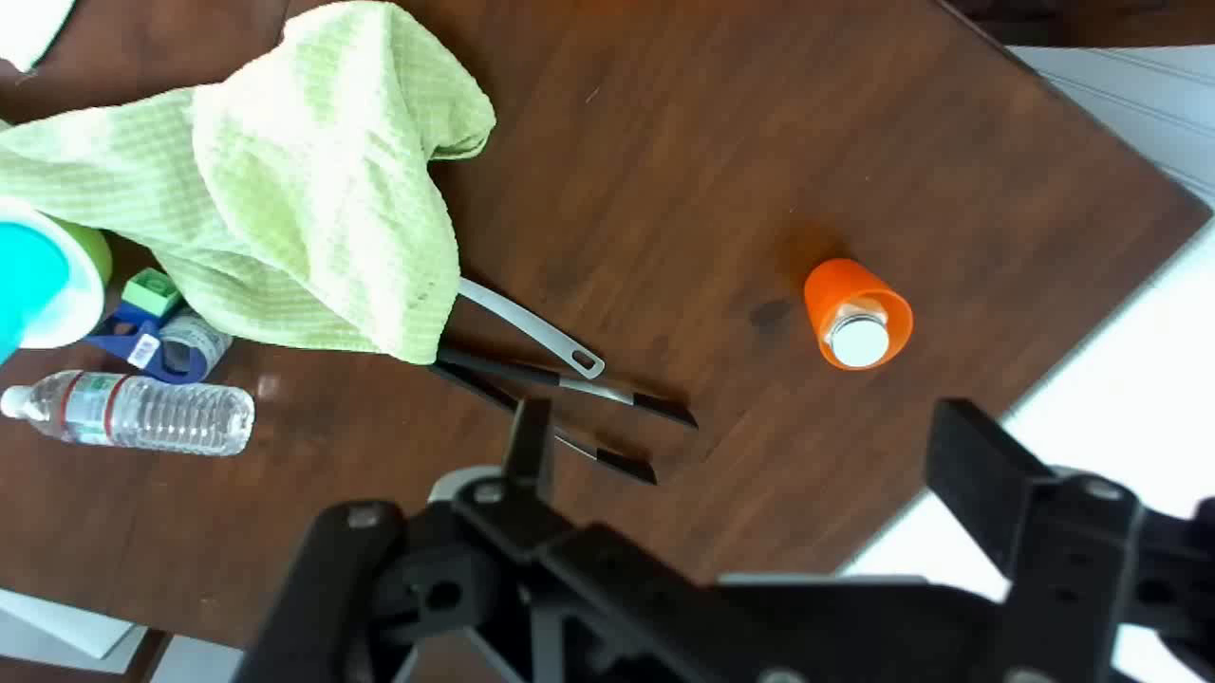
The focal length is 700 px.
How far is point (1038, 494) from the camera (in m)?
0.123
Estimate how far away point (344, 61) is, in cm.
45.9
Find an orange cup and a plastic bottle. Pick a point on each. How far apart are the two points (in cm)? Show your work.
Orange cup: at (836, 286), depth ≈ 58.4 cm
Plastic bottle: at (152, 414), depth ≈ 59.2 cm
Gap across the image ≈ 58.9 cm
Depth gap = 59.2 - 58.4 = 0.8 cm
Straight-line distance = √(gap across the image² + depth gap²) = √(58.9² + 0.8²) = 58.9 cm
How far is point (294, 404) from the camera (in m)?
0.694
